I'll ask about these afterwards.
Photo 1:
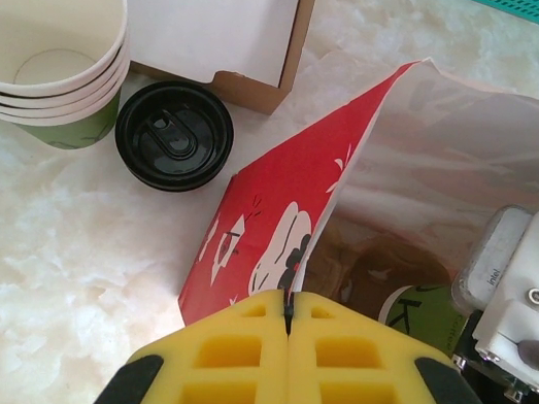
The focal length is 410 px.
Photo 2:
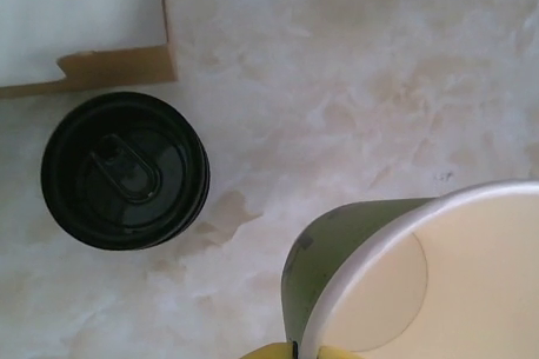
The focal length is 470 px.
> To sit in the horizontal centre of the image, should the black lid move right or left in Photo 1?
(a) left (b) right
(b)
